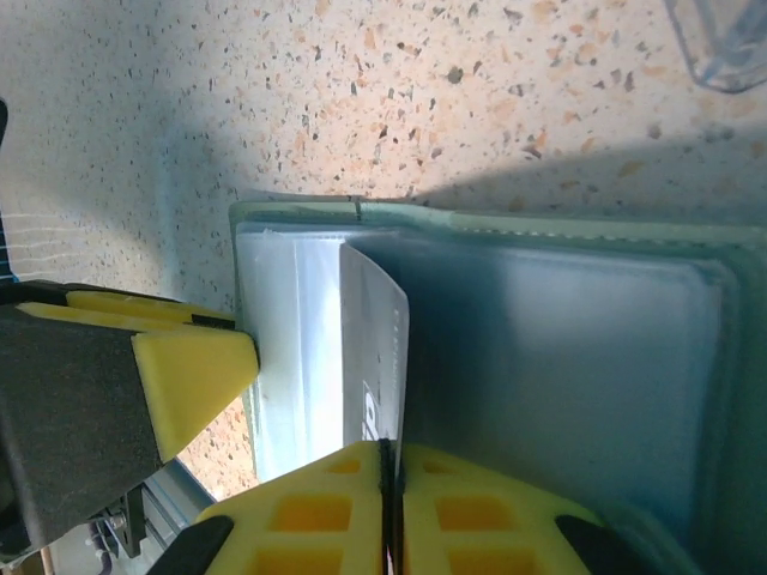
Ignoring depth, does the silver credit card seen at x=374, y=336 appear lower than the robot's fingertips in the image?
No.
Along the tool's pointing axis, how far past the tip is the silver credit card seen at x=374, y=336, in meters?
I'd say 0.029 m.
